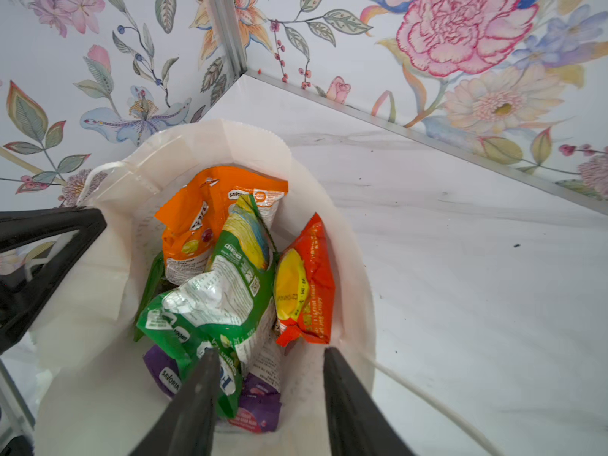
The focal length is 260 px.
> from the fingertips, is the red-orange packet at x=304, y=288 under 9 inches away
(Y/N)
Y
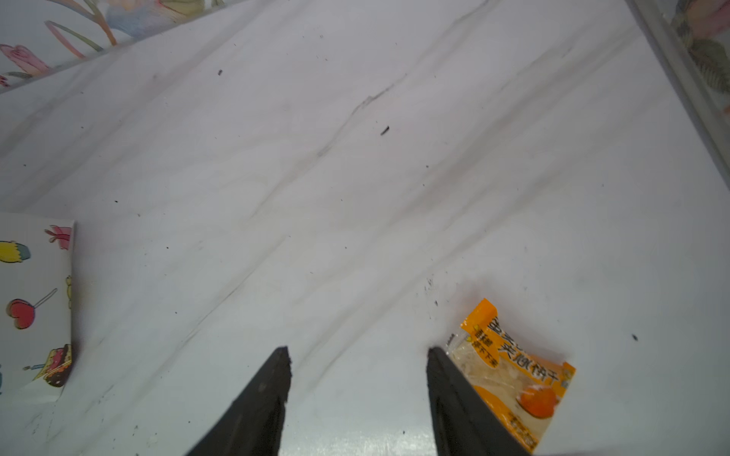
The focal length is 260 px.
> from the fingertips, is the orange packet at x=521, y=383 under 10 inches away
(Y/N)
Y
